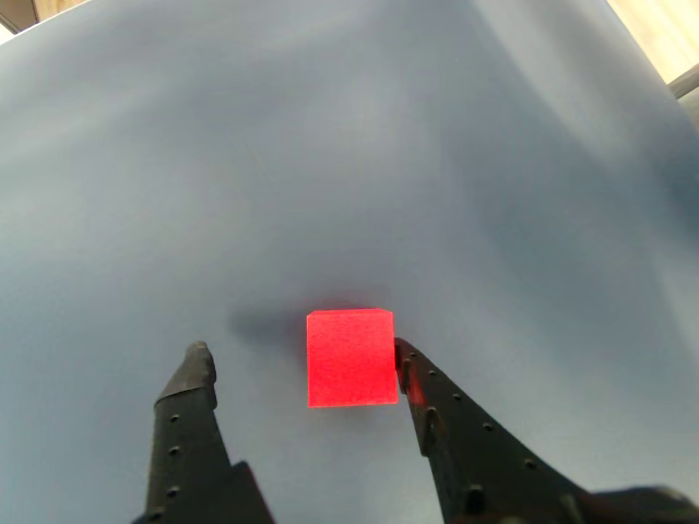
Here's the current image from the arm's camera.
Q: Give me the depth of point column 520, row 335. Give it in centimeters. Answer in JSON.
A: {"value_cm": 14.1}
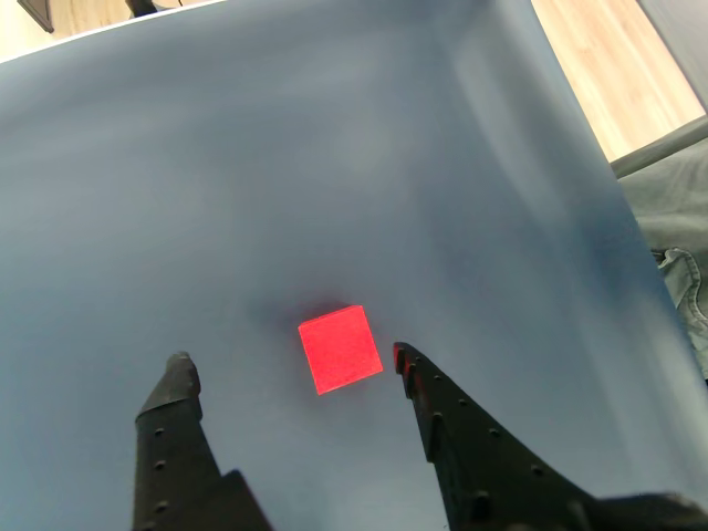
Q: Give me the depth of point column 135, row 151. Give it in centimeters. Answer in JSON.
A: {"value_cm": 17.2}
